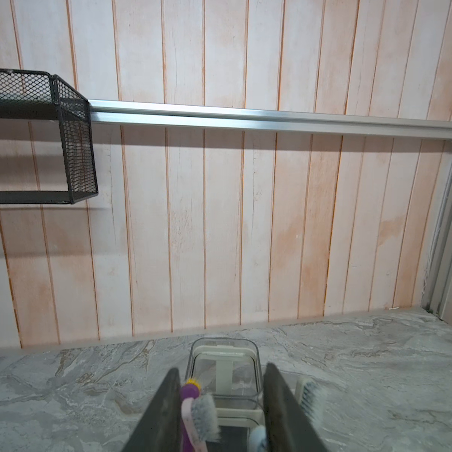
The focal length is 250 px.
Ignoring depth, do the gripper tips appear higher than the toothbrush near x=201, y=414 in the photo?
Yes.
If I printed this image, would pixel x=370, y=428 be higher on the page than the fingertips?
No.
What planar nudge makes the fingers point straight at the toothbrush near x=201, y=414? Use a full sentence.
Getting the TCP in line with the toothbrush near x=201, y=414 takes 0.010m to the left and 0.044m down.
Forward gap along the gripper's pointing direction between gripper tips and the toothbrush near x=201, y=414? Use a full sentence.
Ignoring sideways offset, the toothbrush near x=201, y=414 is ahead of the fingertips along the approach axis by 0.011m.
